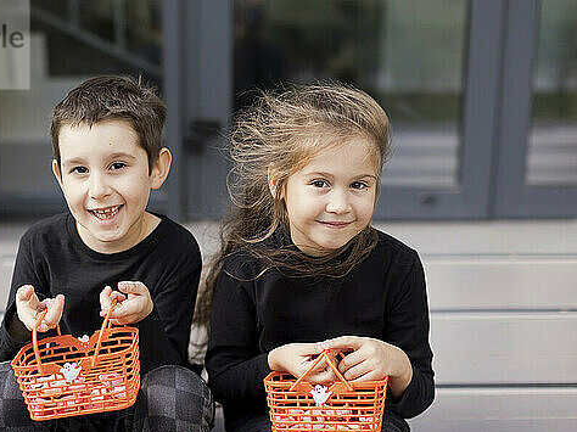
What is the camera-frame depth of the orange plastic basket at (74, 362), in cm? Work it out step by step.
Edges: (9, 365), (140, 365)
Physical size across the line of sight ≈ 21.0 cm
Apparent size = 140 - 9 = 131 px
Focal length ≈ 930 px
Distance = focal length · physical size / apparent size = 930 · 21.0 / 131 = 149.1 cm
